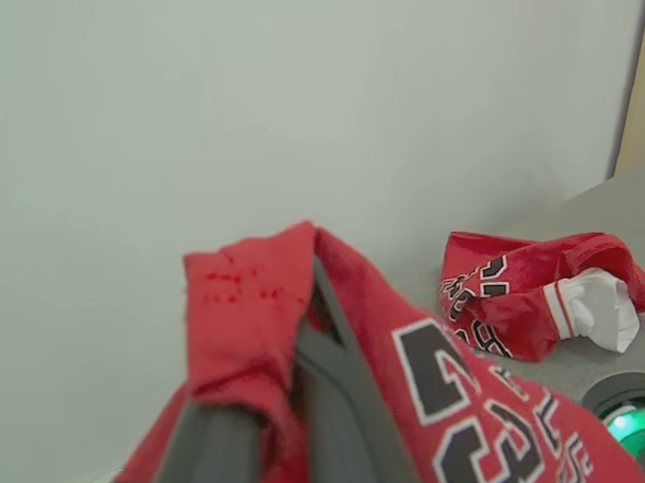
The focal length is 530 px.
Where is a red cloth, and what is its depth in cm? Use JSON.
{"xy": [508, 318], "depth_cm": 53.7}
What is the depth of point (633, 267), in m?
0.51
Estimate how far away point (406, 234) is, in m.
1.06
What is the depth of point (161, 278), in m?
0.73
